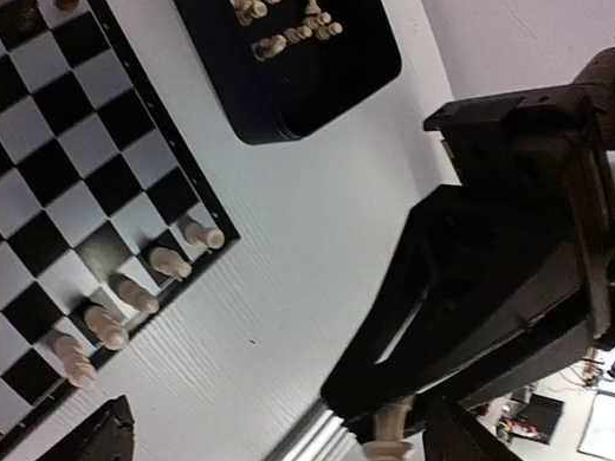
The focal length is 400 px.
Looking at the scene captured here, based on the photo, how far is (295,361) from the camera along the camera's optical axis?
0.395 m

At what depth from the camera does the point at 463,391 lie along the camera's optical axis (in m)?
0.106

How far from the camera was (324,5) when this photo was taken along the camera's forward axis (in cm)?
37.7

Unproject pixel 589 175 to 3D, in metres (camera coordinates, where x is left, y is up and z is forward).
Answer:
(-0.076, 0.014, 0.090)

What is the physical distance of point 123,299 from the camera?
0.247 meters

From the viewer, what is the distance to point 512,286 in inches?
3.63

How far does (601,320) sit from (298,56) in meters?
0.336

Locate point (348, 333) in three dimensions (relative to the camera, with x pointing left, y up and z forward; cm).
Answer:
(-4.7, -11.8, 45.0)

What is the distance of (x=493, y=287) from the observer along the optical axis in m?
0.095

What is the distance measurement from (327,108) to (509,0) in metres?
0.364

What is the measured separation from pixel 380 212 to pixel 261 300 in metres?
0.189

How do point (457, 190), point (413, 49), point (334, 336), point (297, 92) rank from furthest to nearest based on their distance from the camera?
point (413, 49) > point (334, 336) > point (297, 92) > point (457, 190)

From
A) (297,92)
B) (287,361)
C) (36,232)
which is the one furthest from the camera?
(287,361)

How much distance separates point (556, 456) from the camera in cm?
371.8

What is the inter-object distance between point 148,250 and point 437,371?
0.220 metres

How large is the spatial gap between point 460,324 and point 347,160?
33.9 centimetres

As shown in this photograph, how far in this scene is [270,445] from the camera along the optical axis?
1.253ft

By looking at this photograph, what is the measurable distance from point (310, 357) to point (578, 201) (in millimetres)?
357

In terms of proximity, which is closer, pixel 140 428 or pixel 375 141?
pixel 140 428

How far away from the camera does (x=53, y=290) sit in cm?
21.7

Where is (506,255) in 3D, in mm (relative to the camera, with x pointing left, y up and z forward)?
(-52, -7, 96)

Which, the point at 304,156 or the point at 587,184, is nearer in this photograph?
the point at 587,184

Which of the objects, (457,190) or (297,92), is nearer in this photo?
(457,190)
